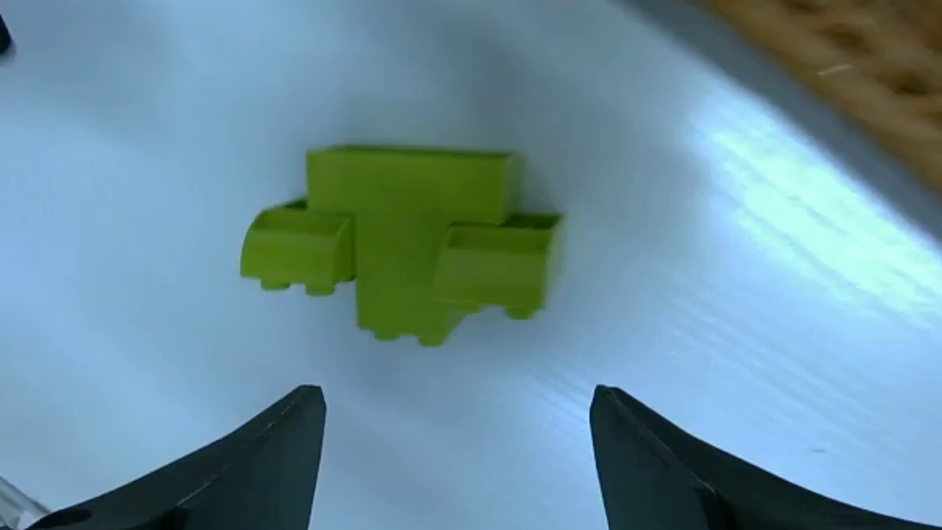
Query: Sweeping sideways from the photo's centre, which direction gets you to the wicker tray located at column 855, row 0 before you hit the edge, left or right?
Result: right
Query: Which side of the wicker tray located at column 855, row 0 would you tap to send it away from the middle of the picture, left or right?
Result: left
